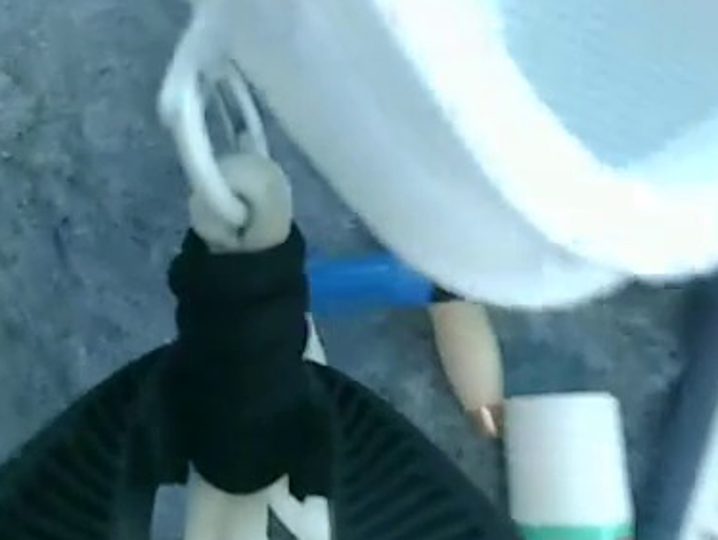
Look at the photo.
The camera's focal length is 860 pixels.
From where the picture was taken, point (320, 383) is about 11.9 cm away.
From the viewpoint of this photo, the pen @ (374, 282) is 15.8 cm away.
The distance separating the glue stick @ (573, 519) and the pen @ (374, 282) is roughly 5.2 cm.
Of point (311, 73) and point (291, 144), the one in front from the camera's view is point (311, 73).
